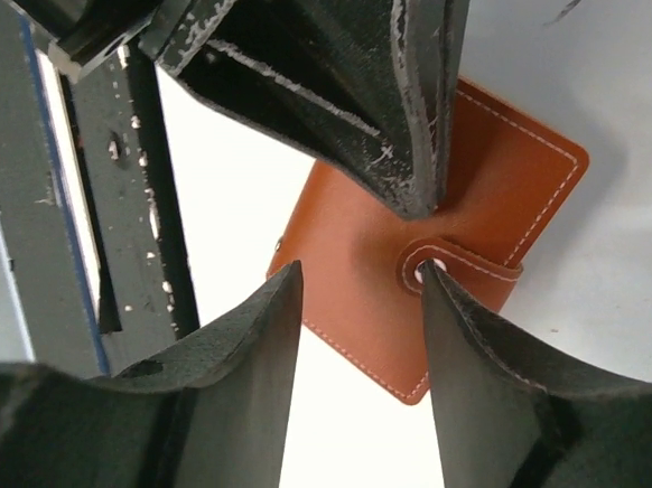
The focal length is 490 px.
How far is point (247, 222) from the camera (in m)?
0.212
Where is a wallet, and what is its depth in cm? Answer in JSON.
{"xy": [518, 163], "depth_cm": 13.8}
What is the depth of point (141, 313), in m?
0.251
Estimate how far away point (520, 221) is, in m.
0.142
